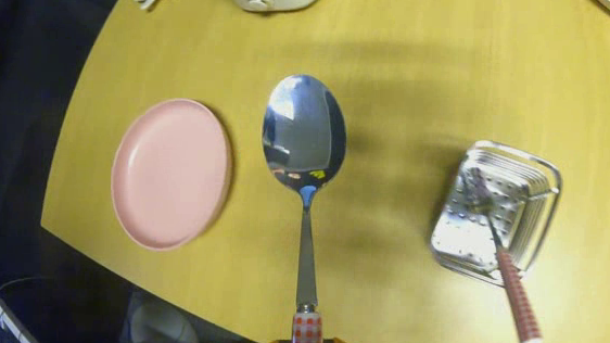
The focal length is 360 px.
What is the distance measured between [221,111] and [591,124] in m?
0.430

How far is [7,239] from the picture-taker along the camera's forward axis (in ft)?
2.781

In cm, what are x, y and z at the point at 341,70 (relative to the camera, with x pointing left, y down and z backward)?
(-4.1, -13.6, -39.8)

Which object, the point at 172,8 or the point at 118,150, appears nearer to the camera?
the point at 118,150

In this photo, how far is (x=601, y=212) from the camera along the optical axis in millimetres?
246

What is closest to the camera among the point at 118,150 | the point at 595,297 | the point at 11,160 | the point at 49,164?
the point at 595,297

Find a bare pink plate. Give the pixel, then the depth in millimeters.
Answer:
(170, 173), 454 millimeters

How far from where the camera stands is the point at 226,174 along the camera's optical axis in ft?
1.326

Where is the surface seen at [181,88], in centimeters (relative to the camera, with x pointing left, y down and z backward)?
(17.9, -14.3, -49.0)

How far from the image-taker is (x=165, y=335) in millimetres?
1289

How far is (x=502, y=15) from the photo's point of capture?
32.8cm

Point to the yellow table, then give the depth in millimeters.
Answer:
(389, 52), 379 millimeters

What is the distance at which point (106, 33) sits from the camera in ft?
2.080

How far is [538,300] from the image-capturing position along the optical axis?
25.8 centimetres

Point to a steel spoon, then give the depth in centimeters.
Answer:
(304, 138), 16.0 centimeters

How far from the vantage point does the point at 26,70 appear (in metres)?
0.795

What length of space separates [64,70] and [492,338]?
127.6cm

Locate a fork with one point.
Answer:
[503, 263]

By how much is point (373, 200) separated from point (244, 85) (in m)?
0.238

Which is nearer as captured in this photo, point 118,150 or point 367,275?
point 367,275

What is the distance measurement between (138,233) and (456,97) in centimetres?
43.7

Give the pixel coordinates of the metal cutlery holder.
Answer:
(502, 213)
